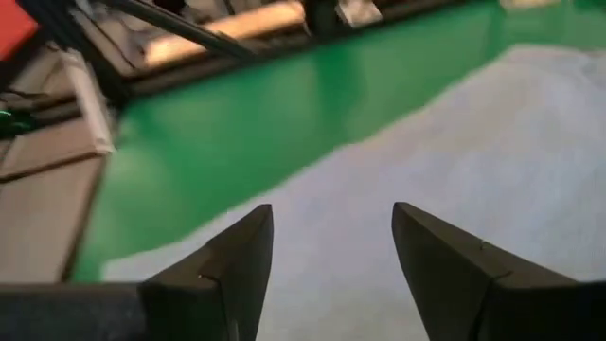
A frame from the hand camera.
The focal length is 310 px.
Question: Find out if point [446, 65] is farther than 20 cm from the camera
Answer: yep

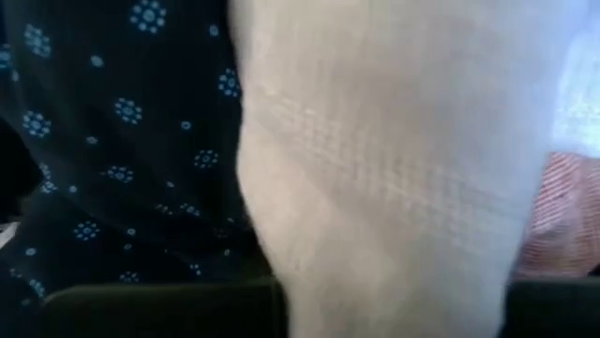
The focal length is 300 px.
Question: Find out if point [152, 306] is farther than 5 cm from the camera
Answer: nope

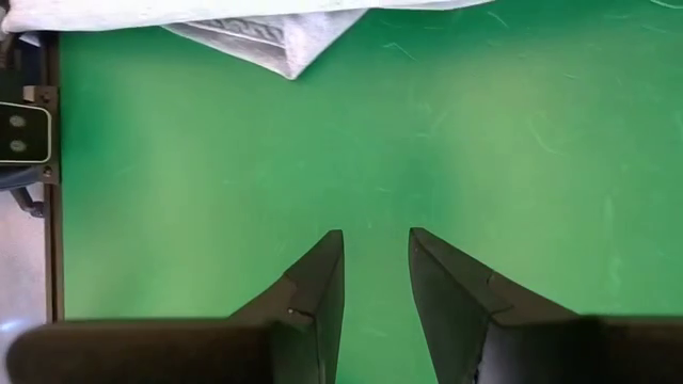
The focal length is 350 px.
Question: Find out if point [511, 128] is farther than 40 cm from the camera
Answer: nope

